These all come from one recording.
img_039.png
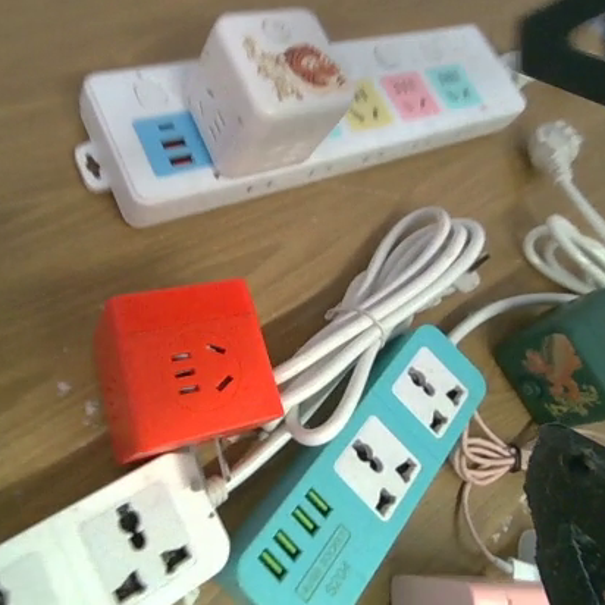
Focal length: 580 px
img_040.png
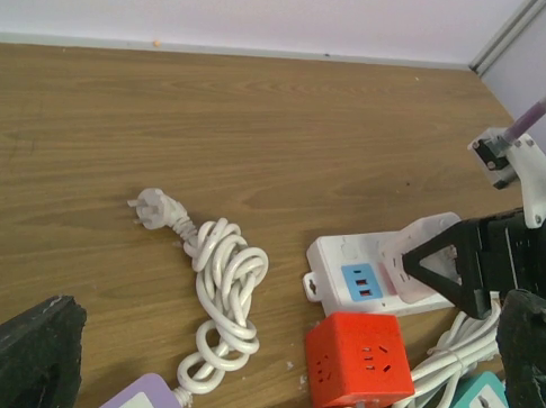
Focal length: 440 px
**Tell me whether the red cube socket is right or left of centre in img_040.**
right

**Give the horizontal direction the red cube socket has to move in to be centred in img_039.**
right

